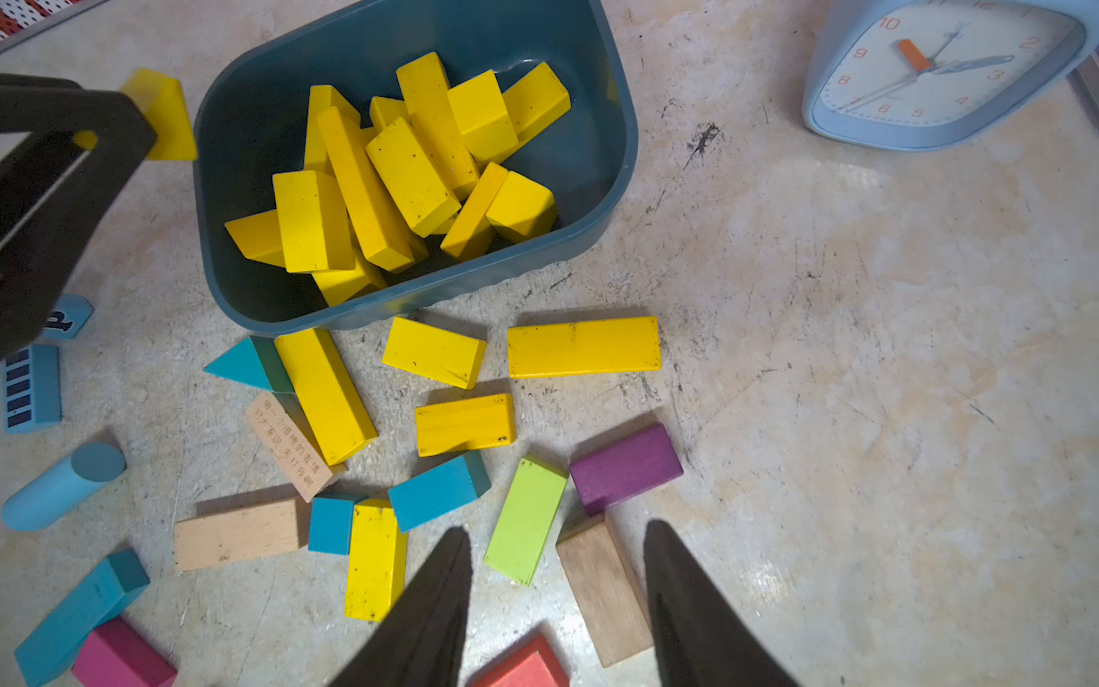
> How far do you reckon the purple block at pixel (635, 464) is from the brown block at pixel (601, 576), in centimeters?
5.6 centimetres.
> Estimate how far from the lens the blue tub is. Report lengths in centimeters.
23.7 centimetres.
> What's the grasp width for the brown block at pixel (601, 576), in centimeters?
3.3 centimetres.
